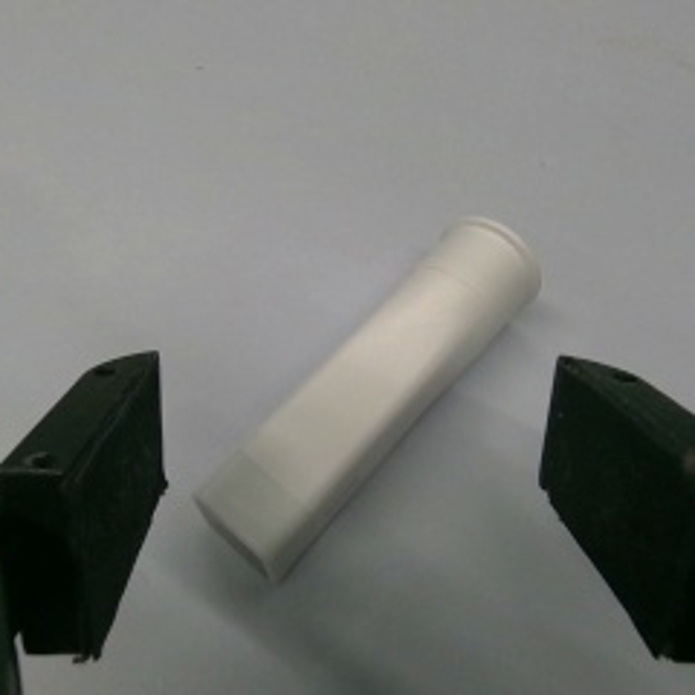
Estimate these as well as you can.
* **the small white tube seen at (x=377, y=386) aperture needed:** 2.2 cm.
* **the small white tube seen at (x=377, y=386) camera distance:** 12.5 cm.
